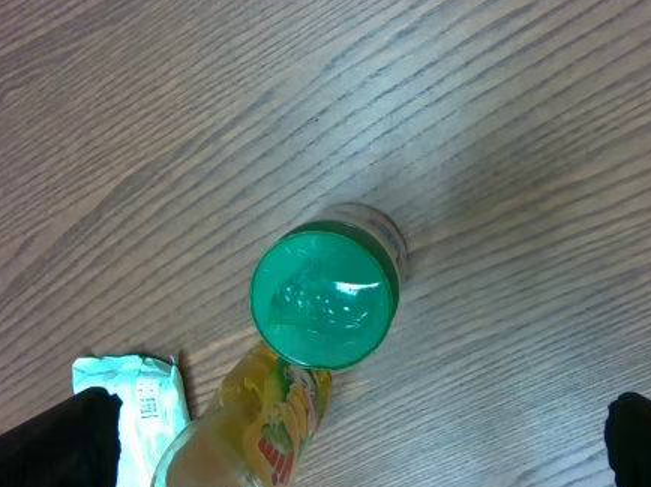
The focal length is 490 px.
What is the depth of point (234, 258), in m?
0.304
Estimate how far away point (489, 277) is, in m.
0.287
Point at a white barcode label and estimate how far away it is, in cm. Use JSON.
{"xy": [147, 388], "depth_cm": 30.7}
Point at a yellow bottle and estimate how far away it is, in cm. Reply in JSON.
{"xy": [227, 466], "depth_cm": 21.0}
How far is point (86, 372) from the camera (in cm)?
32.3
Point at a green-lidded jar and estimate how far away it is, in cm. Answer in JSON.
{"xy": [327, 276], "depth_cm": 21.1}
